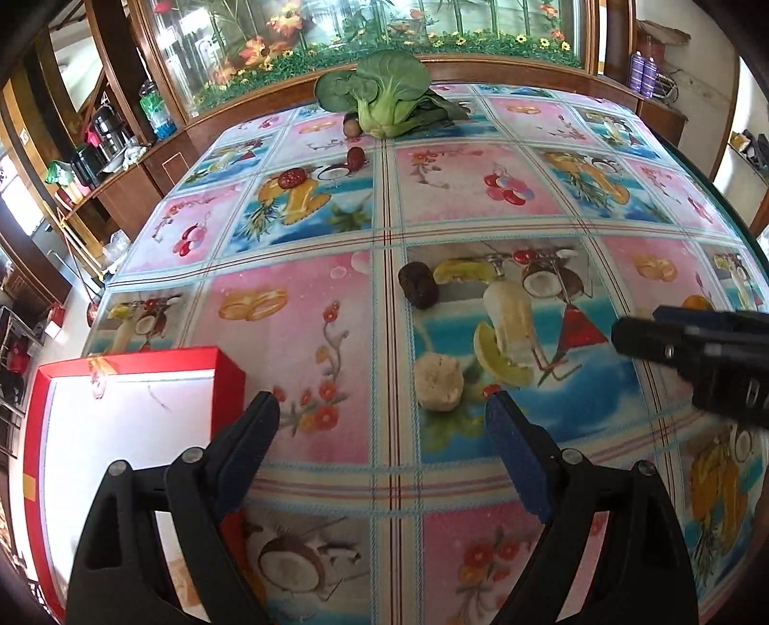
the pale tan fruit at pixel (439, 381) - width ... 2 cm
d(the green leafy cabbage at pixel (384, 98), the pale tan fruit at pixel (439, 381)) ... 28 cm
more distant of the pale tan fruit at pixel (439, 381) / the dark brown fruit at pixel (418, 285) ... the dark brown fruit
